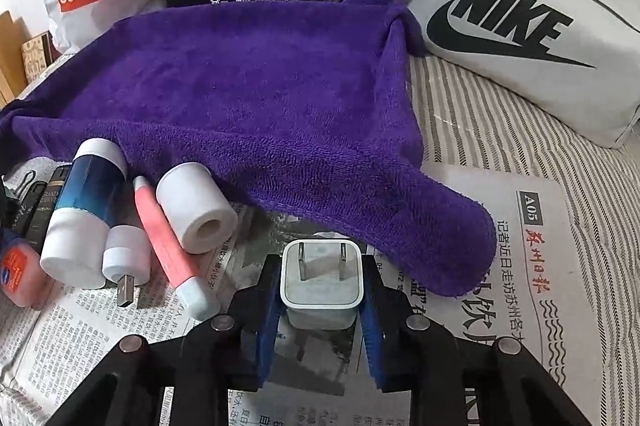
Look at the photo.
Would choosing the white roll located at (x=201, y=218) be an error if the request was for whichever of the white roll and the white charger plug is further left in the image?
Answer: no
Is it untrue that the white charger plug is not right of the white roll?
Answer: yes
